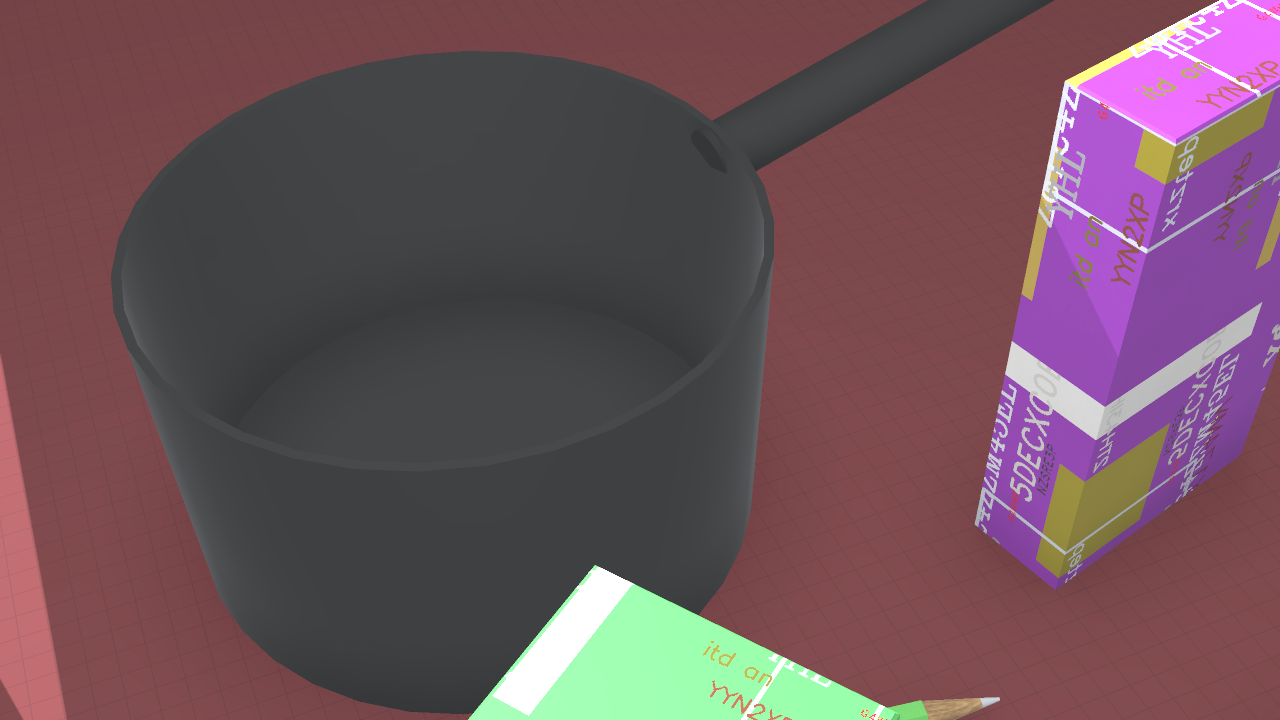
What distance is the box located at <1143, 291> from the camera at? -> Roughly 16.8 in
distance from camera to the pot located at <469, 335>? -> Roughly 23.8 in
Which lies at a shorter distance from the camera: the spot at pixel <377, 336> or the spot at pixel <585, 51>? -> The spot at pixel <377, 336>
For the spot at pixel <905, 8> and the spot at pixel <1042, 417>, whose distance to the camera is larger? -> The spot at pixel <905, 8>
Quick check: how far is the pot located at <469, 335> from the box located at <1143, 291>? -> Roughly 10.7 in
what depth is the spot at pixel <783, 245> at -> Roughly 25.5 in
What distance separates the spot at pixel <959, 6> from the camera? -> Roughly 21.0 in
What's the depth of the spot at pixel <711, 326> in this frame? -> Roughly 22.1 in
